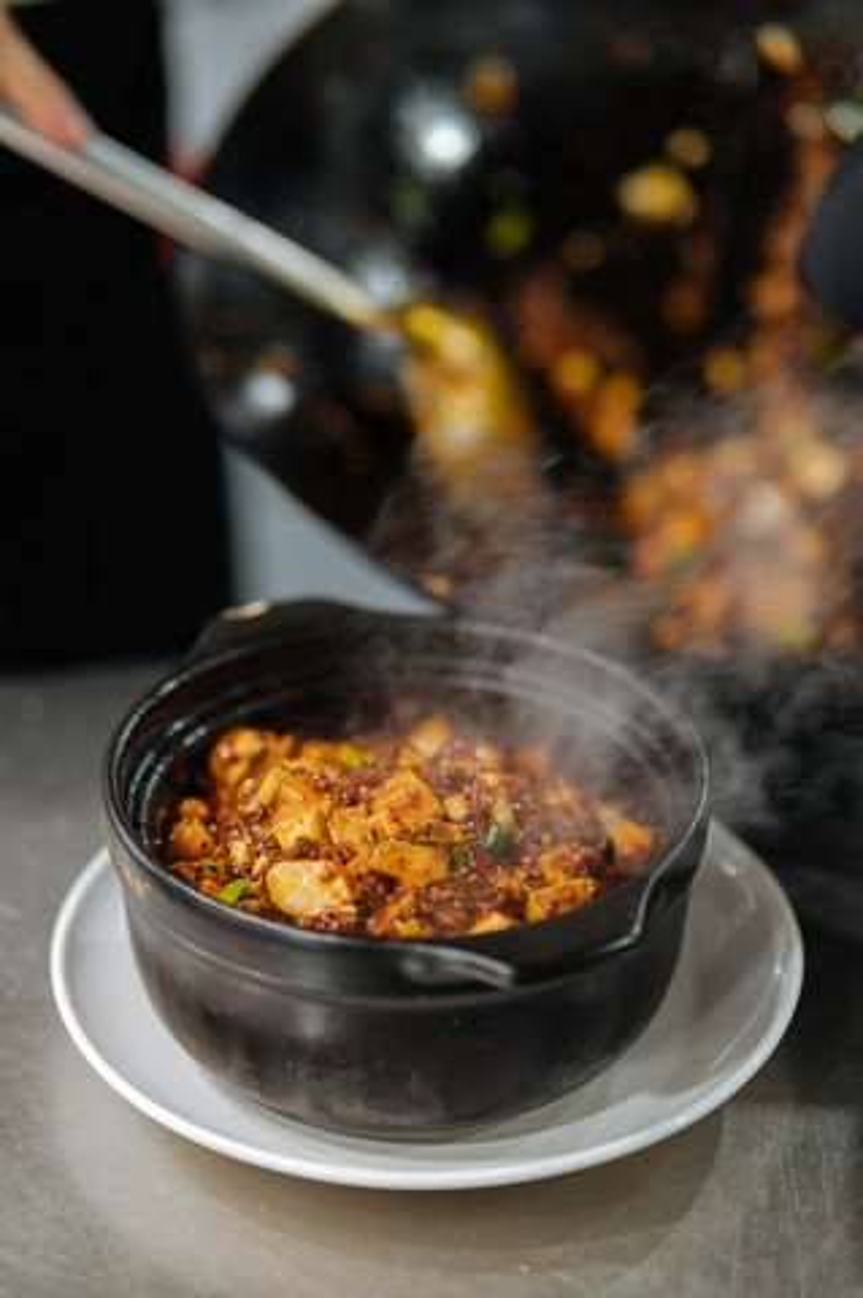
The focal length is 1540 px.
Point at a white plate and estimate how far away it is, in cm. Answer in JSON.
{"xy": [528, 1147], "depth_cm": 45.9}
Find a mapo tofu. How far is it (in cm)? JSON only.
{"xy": [396, 831], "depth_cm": 49.4}
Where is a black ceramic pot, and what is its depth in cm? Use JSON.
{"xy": [385, 988], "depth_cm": 41.2}
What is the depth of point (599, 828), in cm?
53.2
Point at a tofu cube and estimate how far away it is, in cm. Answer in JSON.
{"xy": [309, 888], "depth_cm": 46.9}
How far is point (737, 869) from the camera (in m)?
0.573
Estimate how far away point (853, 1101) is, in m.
0.505
